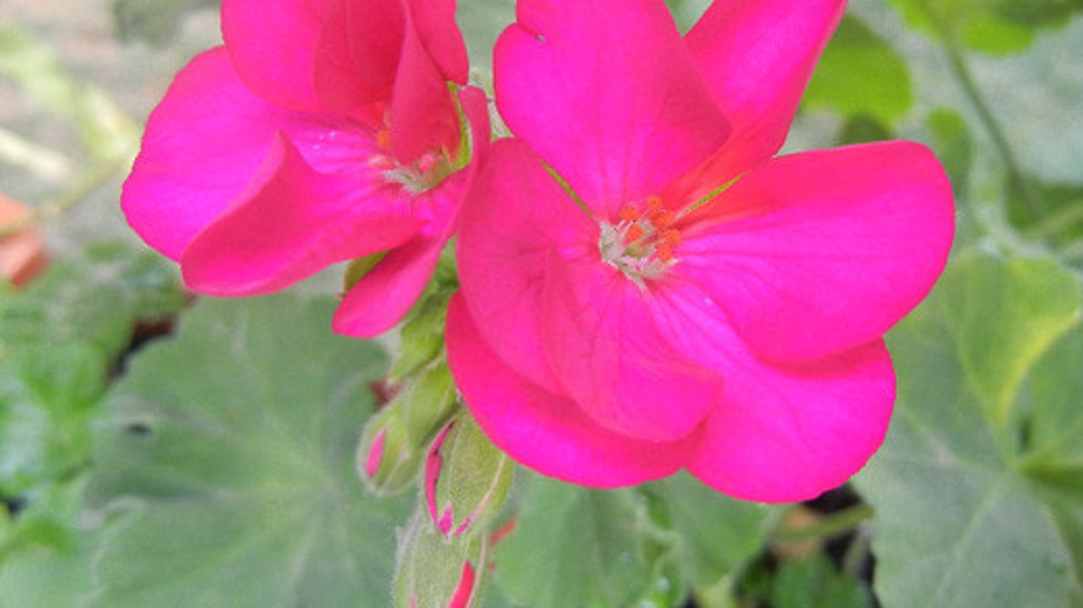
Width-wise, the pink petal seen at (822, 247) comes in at 0.016m.
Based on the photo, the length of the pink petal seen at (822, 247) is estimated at 0.024m.
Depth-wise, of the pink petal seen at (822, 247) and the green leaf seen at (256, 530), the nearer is the pink petal.
